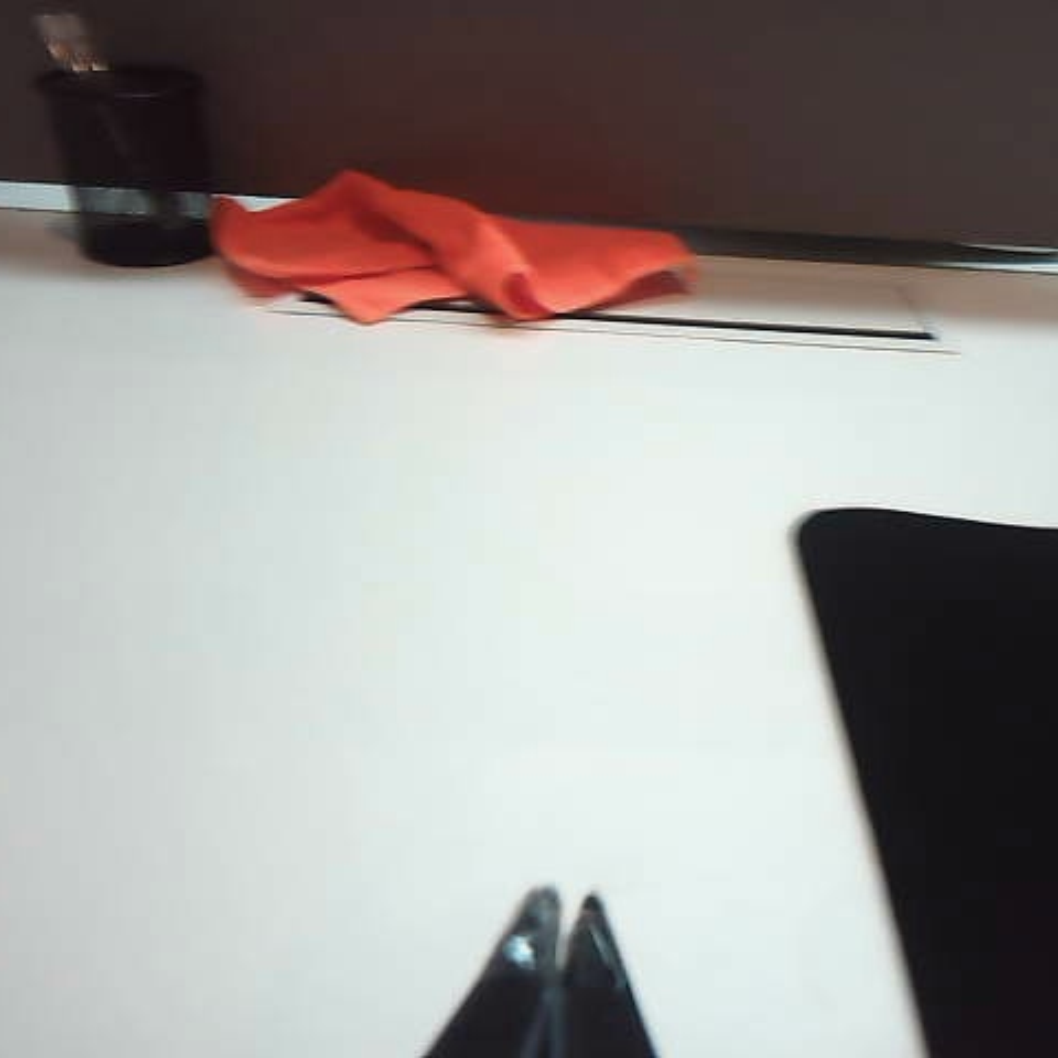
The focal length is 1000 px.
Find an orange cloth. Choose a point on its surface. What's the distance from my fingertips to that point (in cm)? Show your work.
Where the fingertips would meet: pixel (564, 932), depth ≈ 9.5 cm
Orange cloth: pixel (375, 247), depth ≈ 62.2 cm
Forward = object depth − fingertip depth = 62.2 − 9.5 = 52.7 cm
Right of the fingertips ≈ -16.8 cm
Down from the fingertips ≈ -21.4 cm
Distance = √(forward² + right² + down²) = √(52.7² + (-16.8)² + (-21.4)²) = 59.3 cm
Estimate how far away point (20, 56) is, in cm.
62.2
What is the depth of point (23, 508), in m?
0.386
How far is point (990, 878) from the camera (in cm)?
26.7
